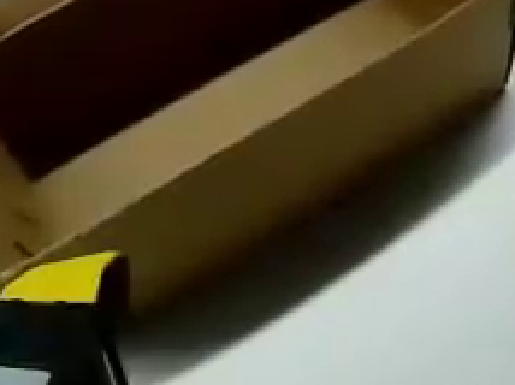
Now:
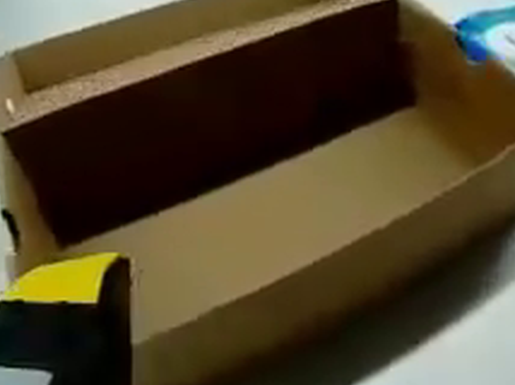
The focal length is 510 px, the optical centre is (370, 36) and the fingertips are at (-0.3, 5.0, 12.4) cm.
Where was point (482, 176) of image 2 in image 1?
[439, 38]
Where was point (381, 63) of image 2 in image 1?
out of view
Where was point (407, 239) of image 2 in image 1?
[373, 112]
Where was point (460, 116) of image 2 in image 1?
out of view
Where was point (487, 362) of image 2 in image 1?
[470, 254]
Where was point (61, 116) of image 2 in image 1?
[14, 41]
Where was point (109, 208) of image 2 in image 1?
[74, 134]
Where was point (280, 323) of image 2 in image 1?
[248, 213]
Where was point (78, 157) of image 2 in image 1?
[37, 83]
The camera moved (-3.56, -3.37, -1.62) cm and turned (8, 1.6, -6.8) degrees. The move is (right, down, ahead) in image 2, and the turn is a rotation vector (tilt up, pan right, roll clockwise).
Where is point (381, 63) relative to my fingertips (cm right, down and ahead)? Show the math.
In image 1: out of view, so can't triangulate
Depth ≈ 37.8 cm
Right of the camera = (x - centre x) × depth / focal length = (381 - 370) × 37.8 / 510 = 0.8 cm
Down from the camera = (y - centre y) × depth / focal length = (63 - 36) × 37.8 / 510 = 2.0 cm
From the fingertips = (right, down, depth) - fingertips = (0.8, 2.0, 37.8) - (-0.3, 5.0, 12.4) = (1.1, -3.0, 25.4) cm
Between the fingers? no
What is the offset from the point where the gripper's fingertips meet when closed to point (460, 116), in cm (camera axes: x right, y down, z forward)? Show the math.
In image 1: out of view, so can't triangulate
Depth ≈ 34.5 cm
Right of the camera = (x - centre x) × depth / focal length = (460 - 370) × 34.5 / 510 = 6.1 cm
Down from the camera = (y - centre y) × depth / focal length = (116 - 36) × 34.5 / 510 = 5.4 cm
From the fingertips = (right, down, depth) - fingertips = (6.1, 5.4, 34.5) - (-0.3, 5.0, 12.4) = (6.4, 0.4, 22.1) cm
Between the fingers? no
